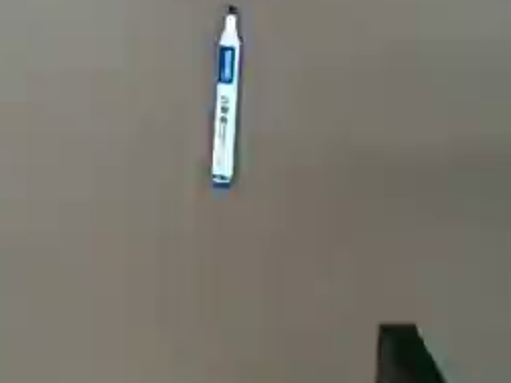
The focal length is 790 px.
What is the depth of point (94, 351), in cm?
62.3
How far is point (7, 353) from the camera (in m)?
0.626
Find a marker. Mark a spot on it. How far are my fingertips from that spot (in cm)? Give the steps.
Where the fingertips would meet: pixel (150, 335), depth: about 15.6 cm
Marker: pixel (232, 47), depth: about 59.7 cm
Ahead = object depth - fingertip depth = 59.7 - 15.6 = 44.1 cm
Right of the fingertips: about 3.9 cm
Down from the fingertips: about -7.5 cm
Straight-line distance = sqrt(ahead^2 + right^2 + down^2) = sqrt(44.1^2 + 3.9^2 + (-7.5)^2) = 44.9 cm
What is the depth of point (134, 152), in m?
0.608
